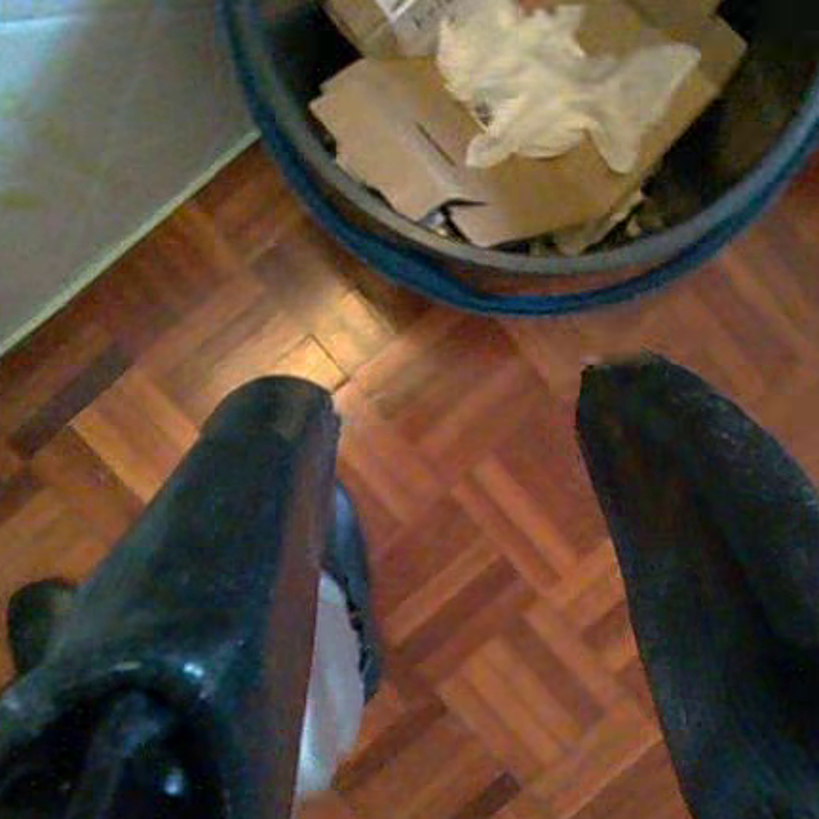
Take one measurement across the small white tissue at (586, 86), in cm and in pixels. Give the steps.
Actual span ≈ 13.0 cm
Edge pixels: (446, 81), (676, 90)
Apparent span = √((676 − 446)² + (90 − 81)²) = 230 px
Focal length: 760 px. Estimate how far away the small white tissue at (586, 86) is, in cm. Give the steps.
Depth = focal length × actual span ÷ apparent span = 760 × 13.0 ÷ 230 = 43.0 cm
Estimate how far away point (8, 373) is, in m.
0.595
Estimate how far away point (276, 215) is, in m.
0.600
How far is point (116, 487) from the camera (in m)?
0.608
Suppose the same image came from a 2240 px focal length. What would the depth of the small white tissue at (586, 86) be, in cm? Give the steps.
Depth = focal length × actual span ÷ apparent span = 2240 × 13.0 ÷ 230 = 126.6 cm
